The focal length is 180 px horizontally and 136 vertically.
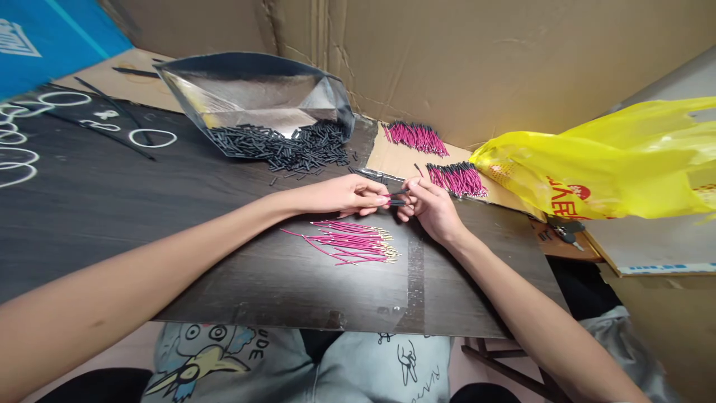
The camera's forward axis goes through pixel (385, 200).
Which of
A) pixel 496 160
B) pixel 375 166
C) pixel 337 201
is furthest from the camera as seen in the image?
pixel 496 160

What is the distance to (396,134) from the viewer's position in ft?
1.335

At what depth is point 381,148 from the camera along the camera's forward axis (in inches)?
14.81

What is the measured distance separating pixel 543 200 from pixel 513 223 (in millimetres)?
85

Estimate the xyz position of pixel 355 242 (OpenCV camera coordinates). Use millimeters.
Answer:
(-41, 76, 240)

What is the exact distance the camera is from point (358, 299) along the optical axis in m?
0.205

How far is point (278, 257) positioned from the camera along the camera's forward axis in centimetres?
20.8

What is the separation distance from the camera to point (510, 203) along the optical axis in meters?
0.386

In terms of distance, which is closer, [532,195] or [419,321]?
[419,321]

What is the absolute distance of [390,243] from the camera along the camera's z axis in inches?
10.04

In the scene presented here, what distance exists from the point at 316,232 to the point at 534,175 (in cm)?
43.6

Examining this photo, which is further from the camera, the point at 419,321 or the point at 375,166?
the point at 375,166

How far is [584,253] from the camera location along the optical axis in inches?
15.61

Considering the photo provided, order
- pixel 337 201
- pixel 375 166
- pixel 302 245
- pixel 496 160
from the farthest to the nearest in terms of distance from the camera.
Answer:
pixel 496 160 > pixel 375 166 > pixel 302 245 > pixel 337 201

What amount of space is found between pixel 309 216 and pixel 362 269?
0.119 metres

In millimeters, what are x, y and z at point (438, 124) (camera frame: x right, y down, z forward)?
(128, -243, 429)

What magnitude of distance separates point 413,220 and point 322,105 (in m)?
0.314

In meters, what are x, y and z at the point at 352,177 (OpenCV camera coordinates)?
(-0.043, -0.038, 0.227)

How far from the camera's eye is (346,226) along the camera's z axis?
0.832 ft

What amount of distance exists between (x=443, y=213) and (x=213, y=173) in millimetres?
325

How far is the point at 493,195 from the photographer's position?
0.380 meters

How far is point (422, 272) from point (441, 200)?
13.6 centimetres
